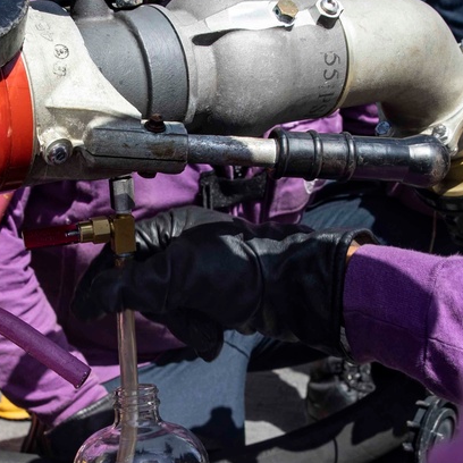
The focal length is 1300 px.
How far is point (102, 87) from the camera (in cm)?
77.0
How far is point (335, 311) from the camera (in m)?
1.01
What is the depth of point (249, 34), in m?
0.81
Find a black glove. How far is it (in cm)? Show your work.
Location: (227, 279)
Edges: (85, 276), (343, 283)
Size in pixels = sqrt((343 - 85)**2 + (283 - 276)**2) = 258 px
Physical size ~ 20.0 cm
Distance = focal length * physical size / size in pixels = 1300 * 20.0 / 258 = 100.8 cm
